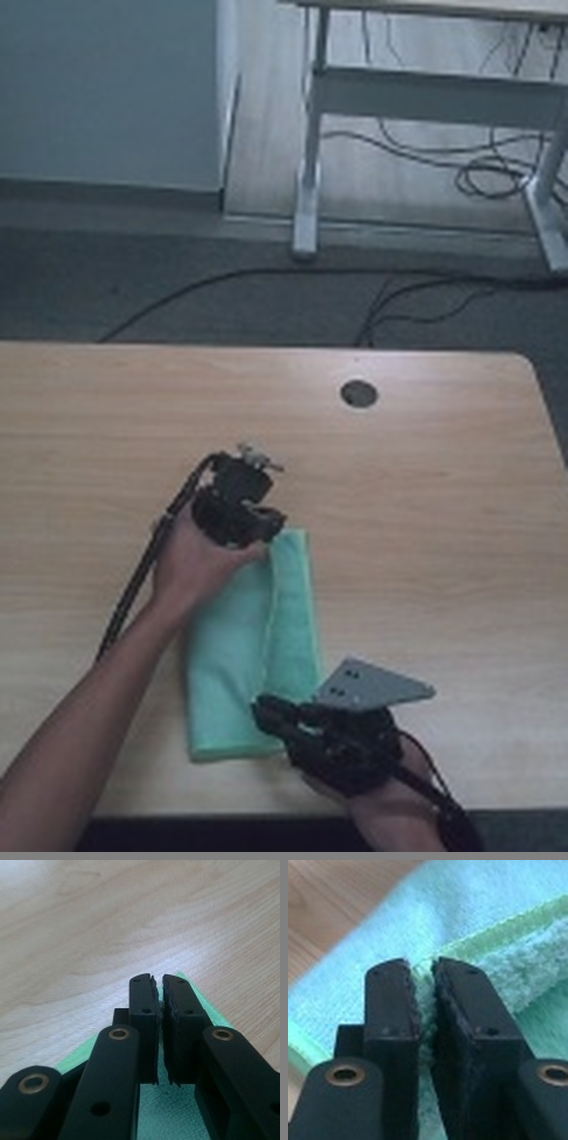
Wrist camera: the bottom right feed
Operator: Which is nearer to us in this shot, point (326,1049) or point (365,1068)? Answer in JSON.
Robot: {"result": "point (365,1068)"}
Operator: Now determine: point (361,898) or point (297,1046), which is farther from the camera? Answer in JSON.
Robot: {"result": "point (361,898)"}
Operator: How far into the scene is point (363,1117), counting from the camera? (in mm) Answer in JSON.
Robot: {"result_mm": 63}
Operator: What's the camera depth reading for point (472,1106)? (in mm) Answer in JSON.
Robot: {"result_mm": 79}
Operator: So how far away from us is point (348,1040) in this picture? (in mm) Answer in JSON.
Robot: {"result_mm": 87}
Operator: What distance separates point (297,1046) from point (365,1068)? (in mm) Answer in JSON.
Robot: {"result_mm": 95}
